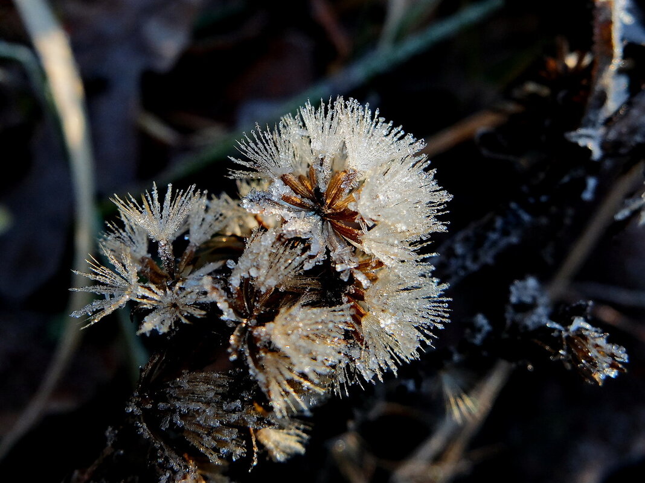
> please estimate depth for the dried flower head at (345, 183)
1.9 inches
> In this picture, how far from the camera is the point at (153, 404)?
2.0 inches
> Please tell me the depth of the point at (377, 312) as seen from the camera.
1.9 inches
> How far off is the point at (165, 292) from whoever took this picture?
2.0 inches
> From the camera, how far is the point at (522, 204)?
2.6 inches
